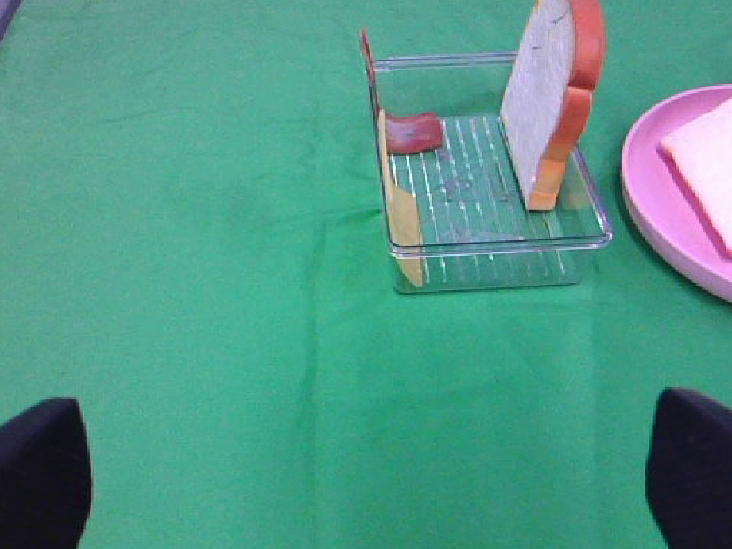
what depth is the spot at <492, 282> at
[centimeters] Roughly 45 cm.
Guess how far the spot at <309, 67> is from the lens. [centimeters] 60 cm or so.
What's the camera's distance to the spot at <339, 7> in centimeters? 66 cm.
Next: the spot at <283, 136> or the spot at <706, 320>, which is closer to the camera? Closer: the spot at <706, 320>
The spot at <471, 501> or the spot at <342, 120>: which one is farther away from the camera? The farther one is the spot at <342, 120>.
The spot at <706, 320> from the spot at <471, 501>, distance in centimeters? It's about 19 cm.
